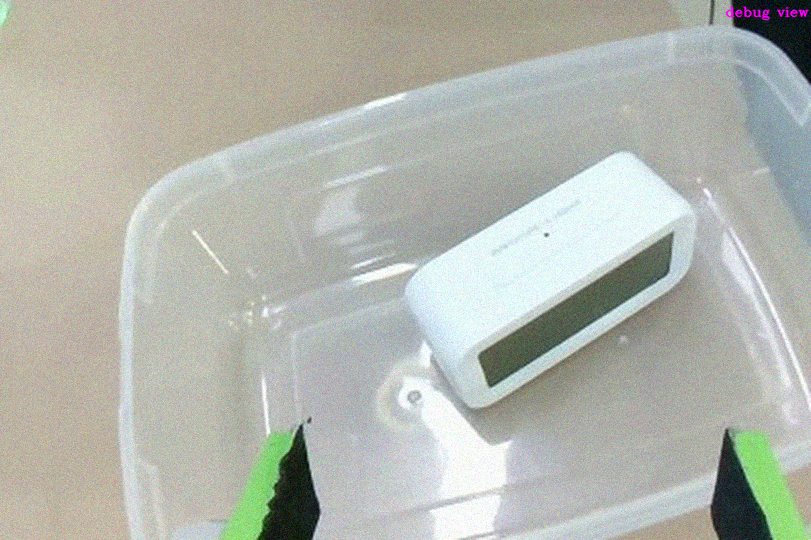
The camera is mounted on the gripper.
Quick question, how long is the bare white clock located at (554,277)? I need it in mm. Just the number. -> 133
